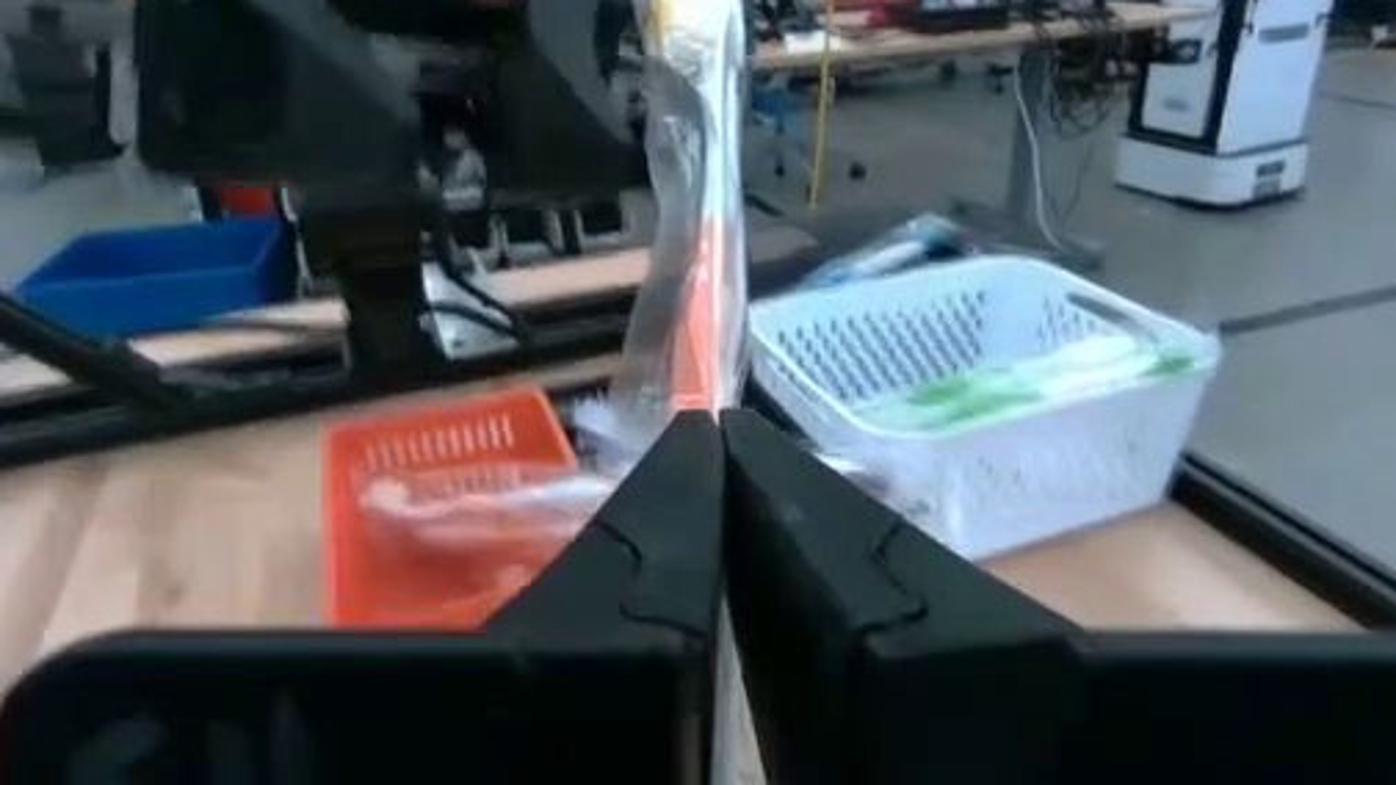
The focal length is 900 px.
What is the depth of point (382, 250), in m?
0.55
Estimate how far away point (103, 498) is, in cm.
49.7
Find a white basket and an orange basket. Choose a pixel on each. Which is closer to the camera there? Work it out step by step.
White basket: at (1002, 482), depth ≈ 38.9 cm
Orange basket: at (487, 440), depth ≈ 47.0 cm
Compare the depths: 38.9 < 47.0
Closer: white basket
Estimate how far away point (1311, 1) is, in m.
3.05
